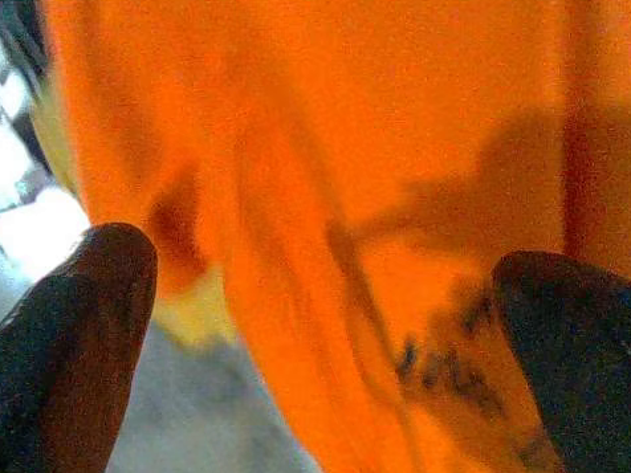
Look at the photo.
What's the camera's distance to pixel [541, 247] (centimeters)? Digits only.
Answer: 11.0
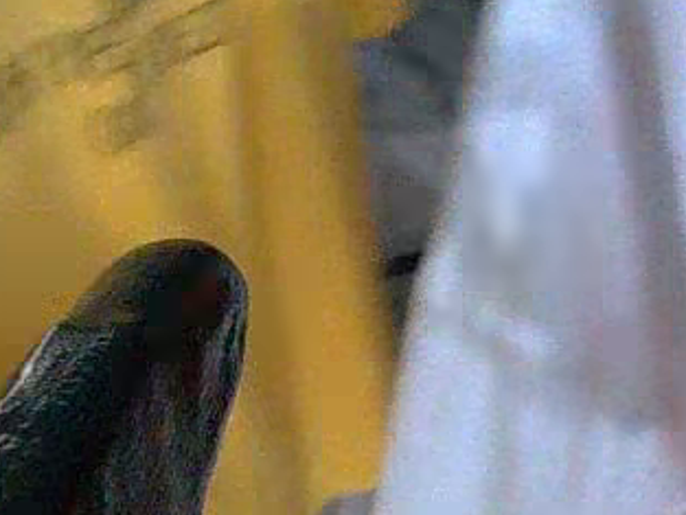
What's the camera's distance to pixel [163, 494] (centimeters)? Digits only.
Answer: 7.9
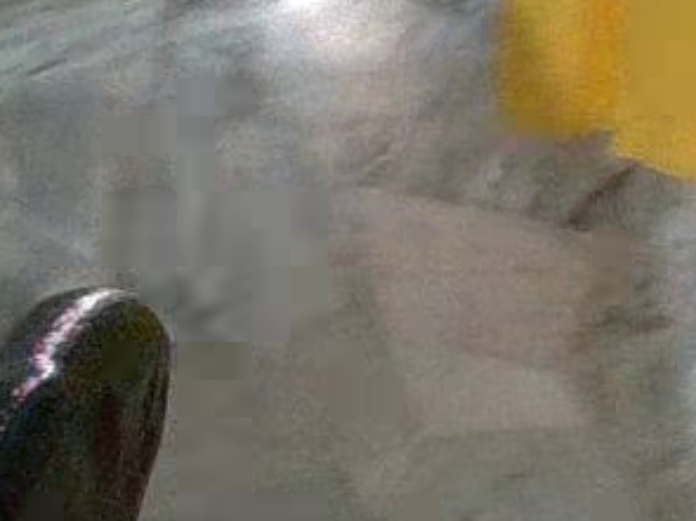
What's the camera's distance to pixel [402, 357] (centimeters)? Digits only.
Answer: 99.8
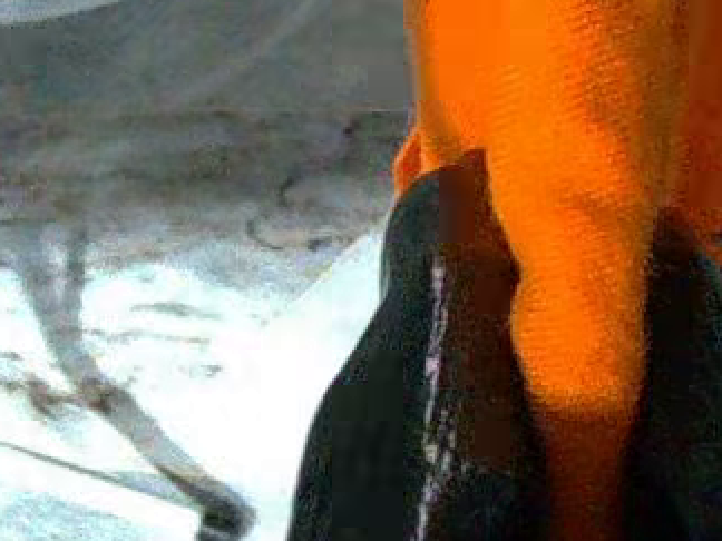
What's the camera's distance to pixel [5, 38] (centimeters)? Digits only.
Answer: 88.1
